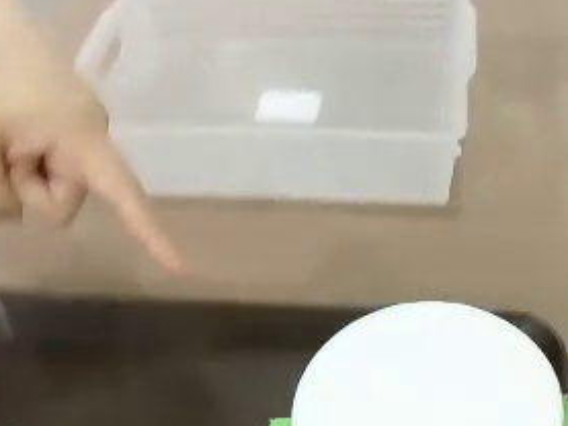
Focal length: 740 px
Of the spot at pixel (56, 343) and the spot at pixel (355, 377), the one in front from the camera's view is the spot at pixel (355, 377).
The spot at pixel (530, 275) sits 46.6 centimeters from the camera.
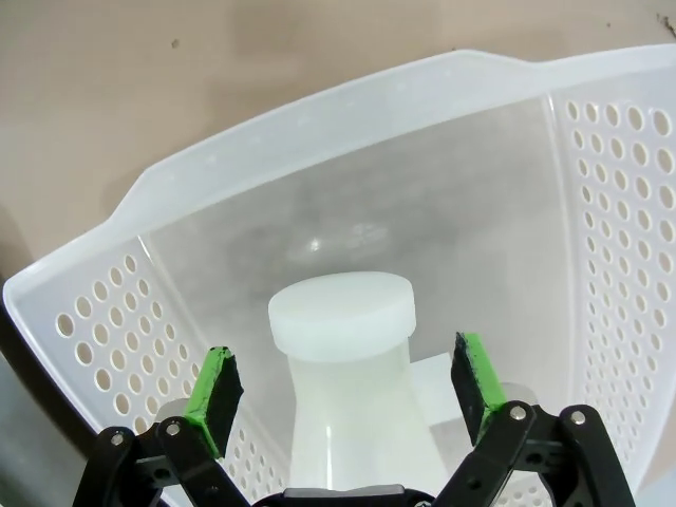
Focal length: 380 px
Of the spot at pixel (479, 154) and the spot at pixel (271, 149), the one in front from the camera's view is the spot at pixel (271, 149).
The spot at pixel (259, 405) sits 19.5 centimeters from the camera.
